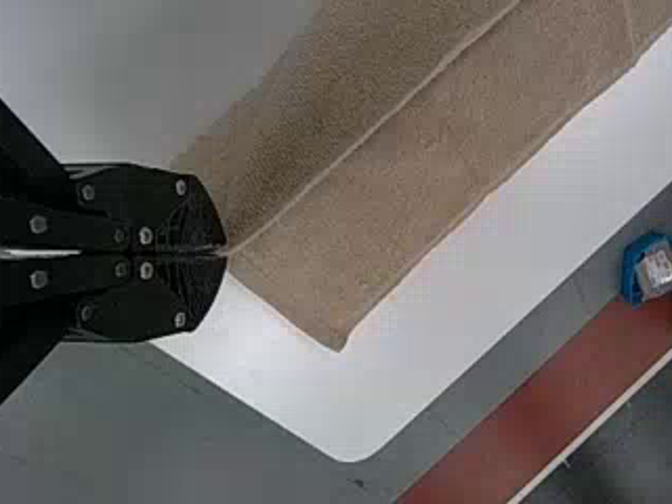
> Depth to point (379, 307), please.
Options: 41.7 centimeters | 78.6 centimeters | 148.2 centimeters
41.7 centimeters
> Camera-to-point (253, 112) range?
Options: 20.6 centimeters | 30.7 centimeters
30.7 centimeters
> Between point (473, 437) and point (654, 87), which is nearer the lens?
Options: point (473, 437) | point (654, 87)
point (654, 87)
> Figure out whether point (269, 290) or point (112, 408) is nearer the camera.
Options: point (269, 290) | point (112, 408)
point (269, 290)
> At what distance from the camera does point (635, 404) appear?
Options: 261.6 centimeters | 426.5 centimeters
261.6 centimeters
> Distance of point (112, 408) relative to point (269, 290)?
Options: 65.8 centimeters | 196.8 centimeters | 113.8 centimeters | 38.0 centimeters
113.8 centimeters
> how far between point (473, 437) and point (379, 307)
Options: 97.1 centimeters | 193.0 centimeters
193.0 centimeters
